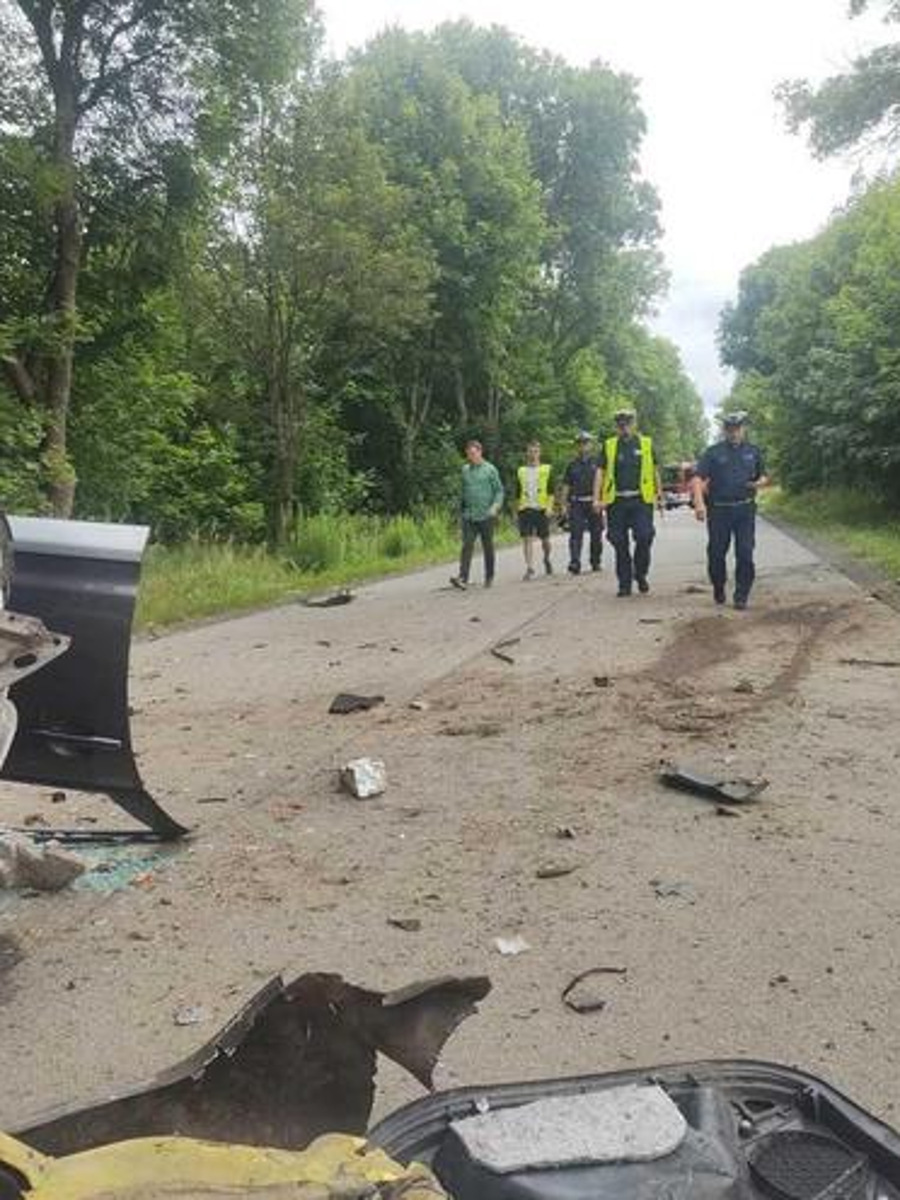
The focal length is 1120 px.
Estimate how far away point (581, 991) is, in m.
3.092
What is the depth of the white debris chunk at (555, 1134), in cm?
181.2
